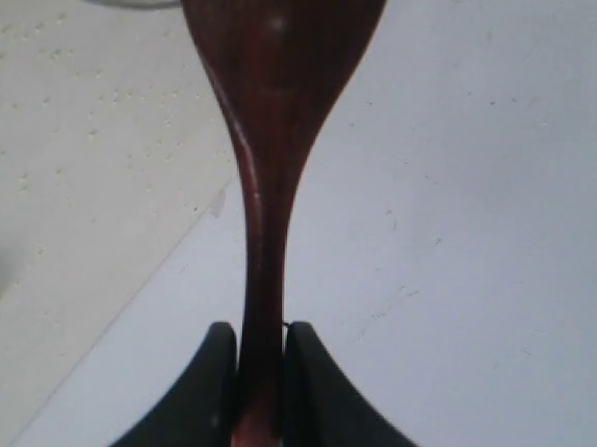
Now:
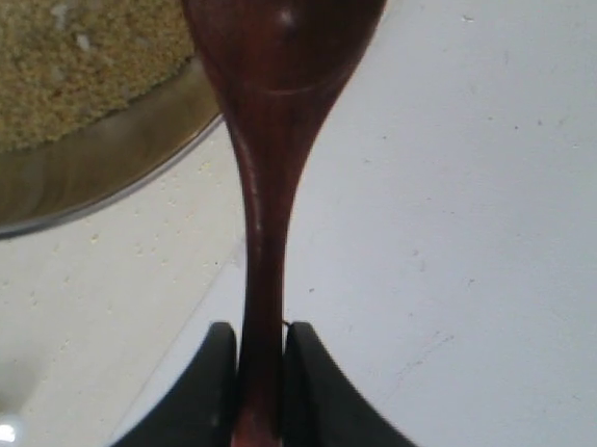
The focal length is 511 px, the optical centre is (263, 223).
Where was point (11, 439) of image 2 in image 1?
out of view
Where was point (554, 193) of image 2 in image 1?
[521, 164]
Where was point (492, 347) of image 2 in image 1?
[452, 304]
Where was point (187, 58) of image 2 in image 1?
out of view
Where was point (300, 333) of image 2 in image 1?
on the gripper
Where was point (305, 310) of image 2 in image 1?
hidden
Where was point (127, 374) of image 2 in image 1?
[94, 308]
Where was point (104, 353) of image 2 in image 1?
[77, 274]
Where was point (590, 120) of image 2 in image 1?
[559, 100]
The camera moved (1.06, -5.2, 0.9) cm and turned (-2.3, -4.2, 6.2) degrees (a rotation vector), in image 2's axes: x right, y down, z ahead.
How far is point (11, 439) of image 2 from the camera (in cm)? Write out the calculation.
Same point in image 1: out of view, so can't triangulate
Estimated depth ≈ 27.7 cm
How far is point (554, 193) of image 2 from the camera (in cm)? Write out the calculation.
Same point in image 1: (521, 164)
Lens distortion: small
Corrected for the turn = (521, 164) rotated by (2.3, 4.2, -6.2) degrees = (562, 109)
Parallax in y = 109 − 193 = -84 px
Pixels from centre = 109 − 223 = -114 px
Depth = (focal length × move down − pixels from centre × move ahead) / parallax = (511 × (-5.2) − (-114) × 0.9) / (-84) = (-2657.2 − (-102.6)) / (-84) = -2554.6 / (-84) = 30.4 cm
